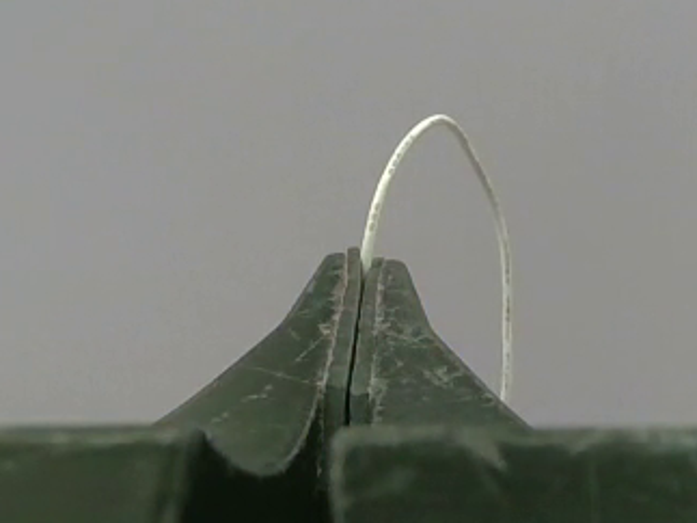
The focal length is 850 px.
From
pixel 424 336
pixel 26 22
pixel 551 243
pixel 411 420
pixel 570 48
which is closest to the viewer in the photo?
pixel 411 420

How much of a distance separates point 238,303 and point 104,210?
12.0cm

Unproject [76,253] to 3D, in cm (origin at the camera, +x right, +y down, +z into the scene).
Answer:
(-19.8, -0.7, 63.1)

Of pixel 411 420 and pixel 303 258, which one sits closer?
pixel 411 420

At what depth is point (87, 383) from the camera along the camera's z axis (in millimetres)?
658

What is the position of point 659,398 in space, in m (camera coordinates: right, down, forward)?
(0.269, 0.118, 0.729)

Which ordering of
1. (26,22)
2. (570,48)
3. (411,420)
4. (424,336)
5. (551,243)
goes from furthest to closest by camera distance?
(551,243), (570,48), (26,22), (424,336), (411,420)

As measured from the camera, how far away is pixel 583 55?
63.6 centimetres

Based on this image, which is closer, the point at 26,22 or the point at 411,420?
the point at 411,420

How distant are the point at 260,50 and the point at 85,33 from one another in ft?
0.399

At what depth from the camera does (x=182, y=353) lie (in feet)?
2.167

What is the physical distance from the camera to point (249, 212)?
0.637 metres

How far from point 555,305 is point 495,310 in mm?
52

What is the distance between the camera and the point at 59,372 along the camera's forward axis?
0.653 meters

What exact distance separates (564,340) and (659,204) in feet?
0.449

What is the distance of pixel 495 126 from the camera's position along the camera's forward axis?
0.642m

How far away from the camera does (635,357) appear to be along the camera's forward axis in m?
0.714

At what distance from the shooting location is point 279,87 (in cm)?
61.4

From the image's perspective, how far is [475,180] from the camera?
2.133 feet

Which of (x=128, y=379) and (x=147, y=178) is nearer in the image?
(x=147, y=178)

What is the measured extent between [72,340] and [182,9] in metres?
0.257

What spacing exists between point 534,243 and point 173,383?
0.302m

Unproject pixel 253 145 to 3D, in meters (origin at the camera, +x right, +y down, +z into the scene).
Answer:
(-0.069, -0.086, 0.624)
